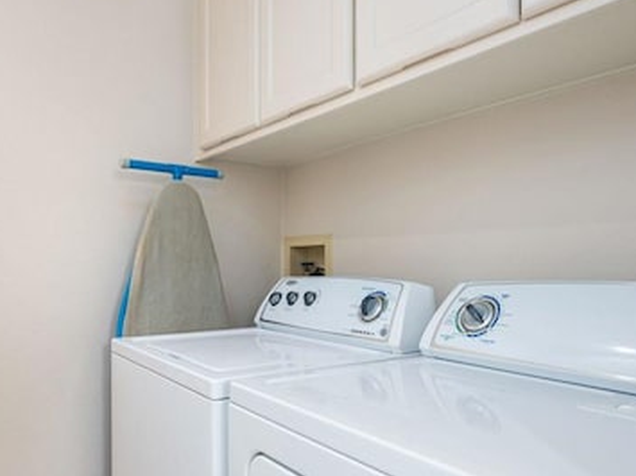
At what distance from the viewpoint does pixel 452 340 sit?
1.14 meters

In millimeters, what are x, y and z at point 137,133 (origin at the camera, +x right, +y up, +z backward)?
(-661, 374, -1761)

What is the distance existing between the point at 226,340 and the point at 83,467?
709 mm

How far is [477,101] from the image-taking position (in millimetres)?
1393

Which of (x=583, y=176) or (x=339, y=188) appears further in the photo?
(x=339, y=188)

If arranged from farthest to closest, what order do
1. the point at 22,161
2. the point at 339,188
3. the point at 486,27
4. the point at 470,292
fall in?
the point at 339,188, the point at 22,161, the point at 470,292, the point at 486,27

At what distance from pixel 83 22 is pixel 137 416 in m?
1.32

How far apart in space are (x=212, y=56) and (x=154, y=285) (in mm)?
847

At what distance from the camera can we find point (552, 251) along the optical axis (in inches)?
51.2

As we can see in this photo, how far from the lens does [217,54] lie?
177 centimetres

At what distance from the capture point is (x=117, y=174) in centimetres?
170

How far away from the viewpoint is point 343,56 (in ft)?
4.22

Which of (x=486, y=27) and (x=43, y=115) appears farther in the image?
(x=43, y=115)

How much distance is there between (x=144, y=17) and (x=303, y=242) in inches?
40.4

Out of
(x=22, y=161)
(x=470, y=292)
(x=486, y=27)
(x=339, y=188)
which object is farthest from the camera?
(x=339, y=188)

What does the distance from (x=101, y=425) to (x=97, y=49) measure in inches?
51.3

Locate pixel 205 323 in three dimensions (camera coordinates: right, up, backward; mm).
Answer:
(-410, -306, -1720)

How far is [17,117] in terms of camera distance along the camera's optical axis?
1.52 meters

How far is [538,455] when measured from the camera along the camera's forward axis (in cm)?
58

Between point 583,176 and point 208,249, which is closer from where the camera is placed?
point 583,176

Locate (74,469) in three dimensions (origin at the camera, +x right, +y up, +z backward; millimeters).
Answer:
(-828, -786, -1547)

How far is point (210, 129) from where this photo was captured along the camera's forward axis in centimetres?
181

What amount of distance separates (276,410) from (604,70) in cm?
105
